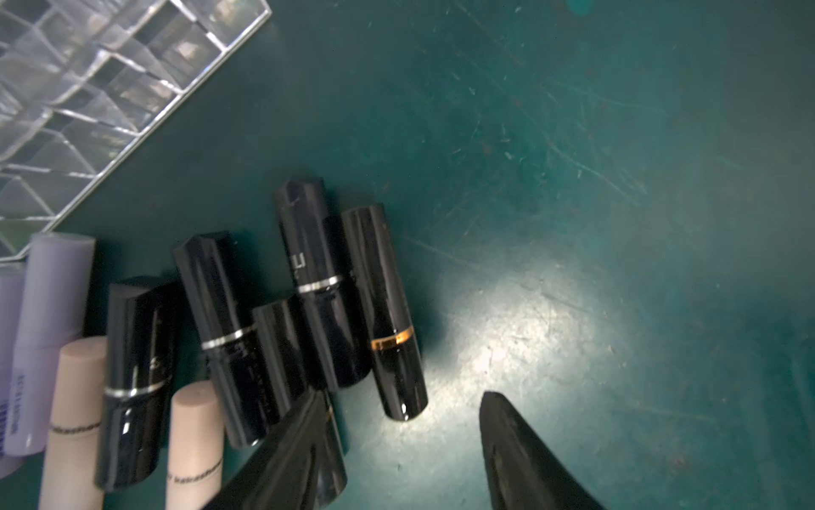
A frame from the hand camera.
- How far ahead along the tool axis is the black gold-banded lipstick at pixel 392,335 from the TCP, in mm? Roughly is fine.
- 20 mm.
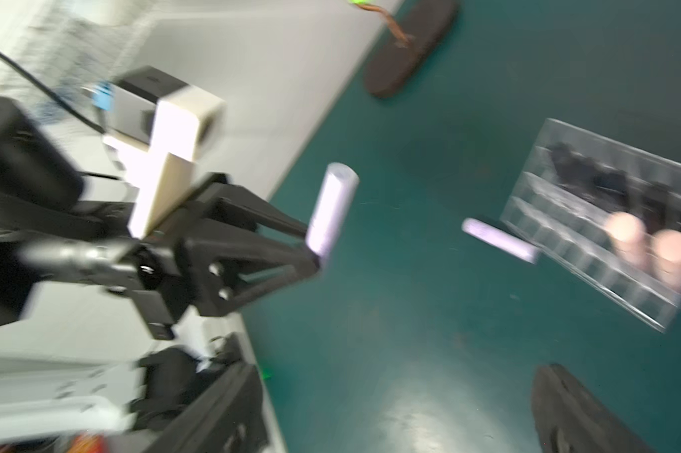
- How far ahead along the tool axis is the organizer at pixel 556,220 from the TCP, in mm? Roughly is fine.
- 244 mm.
